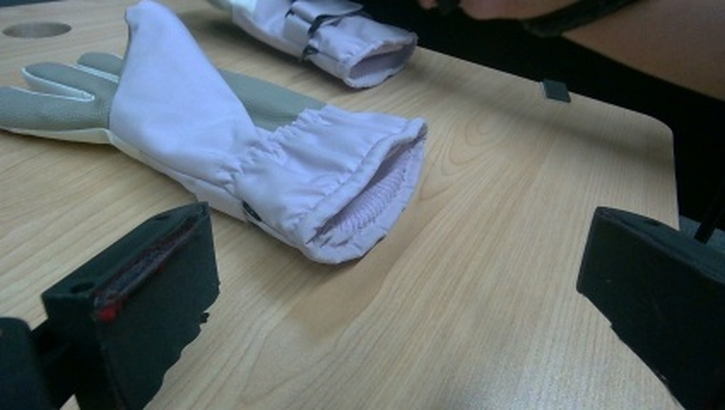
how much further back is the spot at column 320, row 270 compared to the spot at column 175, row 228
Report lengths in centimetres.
8.6cm
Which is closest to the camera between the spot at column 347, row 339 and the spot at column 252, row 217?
The spot at column 347, row 339
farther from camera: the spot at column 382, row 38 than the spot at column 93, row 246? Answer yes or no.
Yes
